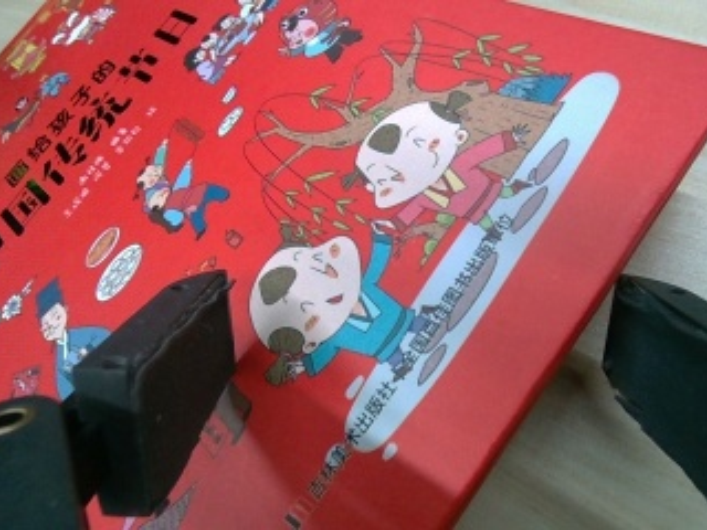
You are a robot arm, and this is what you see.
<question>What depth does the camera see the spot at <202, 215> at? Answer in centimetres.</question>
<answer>Around 12.4 centimetres.</answer>
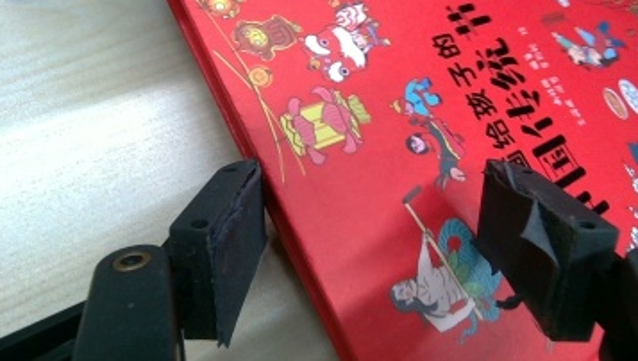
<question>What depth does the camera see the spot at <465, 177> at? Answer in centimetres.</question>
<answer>Around 9.7 centimetres.</answer>
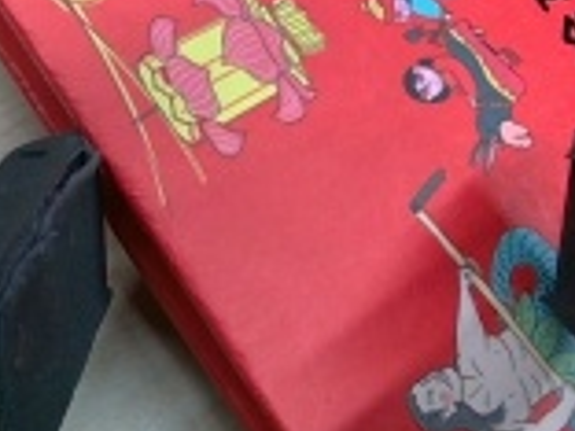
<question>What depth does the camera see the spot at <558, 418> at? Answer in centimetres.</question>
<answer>Around 9.3 centimetres.</answer>
